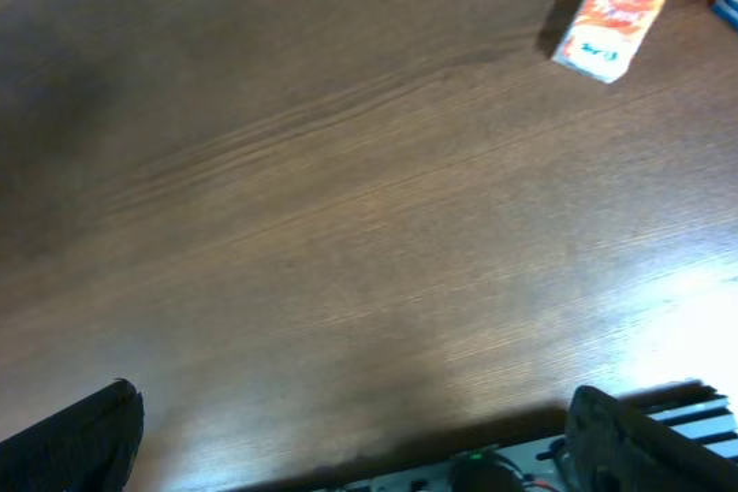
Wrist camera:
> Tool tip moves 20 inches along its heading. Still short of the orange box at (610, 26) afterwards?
no
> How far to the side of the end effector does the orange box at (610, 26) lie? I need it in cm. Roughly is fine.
20 centimetres to the right
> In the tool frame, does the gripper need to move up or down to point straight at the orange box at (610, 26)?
up
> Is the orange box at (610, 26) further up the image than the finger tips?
yes
